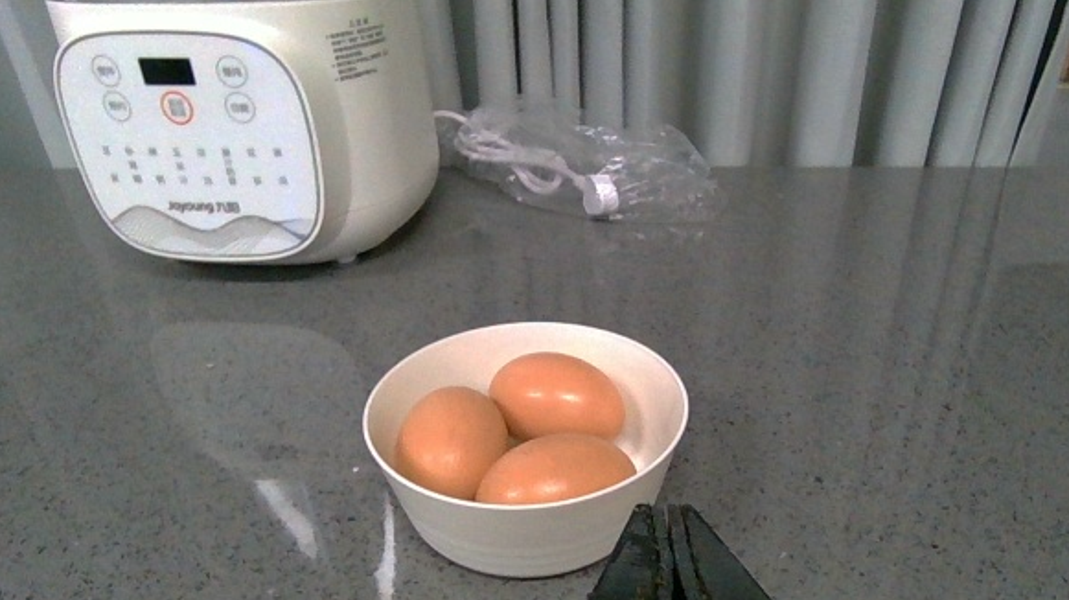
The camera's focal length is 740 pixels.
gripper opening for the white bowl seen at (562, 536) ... 11 cm
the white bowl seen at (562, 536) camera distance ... 24 cm
